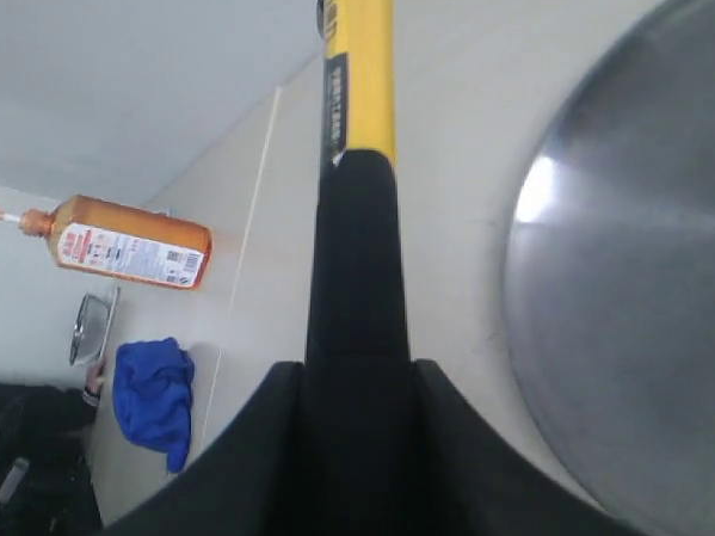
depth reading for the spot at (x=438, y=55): 0.42 m
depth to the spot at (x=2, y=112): 1.07 m
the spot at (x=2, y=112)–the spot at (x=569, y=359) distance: 1.15 m
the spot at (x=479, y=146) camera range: 0.35 m
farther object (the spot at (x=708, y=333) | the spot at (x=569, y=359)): the spot at (x=569, y=359)
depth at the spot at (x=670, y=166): 0.23 m
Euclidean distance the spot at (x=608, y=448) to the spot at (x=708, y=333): 0.05 m
